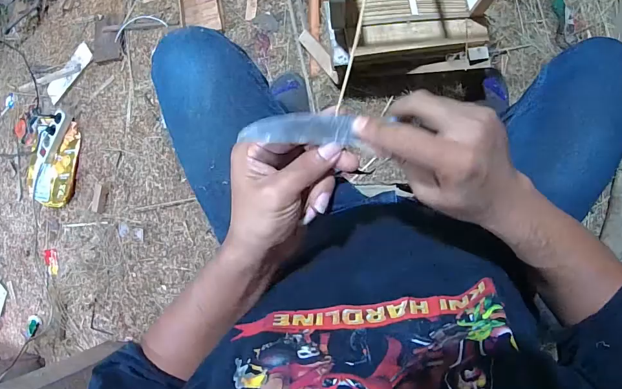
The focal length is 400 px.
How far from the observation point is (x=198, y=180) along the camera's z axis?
52.5 centimetres

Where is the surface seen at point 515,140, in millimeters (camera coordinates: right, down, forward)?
(272, -65, 478)

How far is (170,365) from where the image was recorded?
35.0 centimetres

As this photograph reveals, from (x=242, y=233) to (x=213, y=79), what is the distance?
0.865ft

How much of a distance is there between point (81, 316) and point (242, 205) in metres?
1.06

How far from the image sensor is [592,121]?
404mm

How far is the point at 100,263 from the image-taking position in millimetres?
1051

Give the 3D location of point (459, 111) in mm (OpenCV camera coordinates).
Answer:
(107, -57, 268)

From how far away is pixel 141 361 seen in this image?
0.36 meters

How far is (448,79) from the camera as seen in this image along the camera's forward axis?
0.86 meters

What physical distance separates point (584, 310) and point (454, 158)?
22.7 cm

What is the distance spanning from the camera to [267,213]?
0.29 meters

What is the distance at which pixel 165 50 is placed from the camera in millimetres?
501

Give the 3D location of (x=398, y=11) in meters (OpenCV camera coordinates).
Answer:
(0.173, -0.348, 0.699)

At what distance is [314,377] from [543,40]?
3.372 feet

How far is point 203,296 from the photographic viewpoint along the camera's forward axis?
34.4cm

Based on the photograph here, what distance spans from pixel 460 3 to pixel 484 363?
2.306 ft
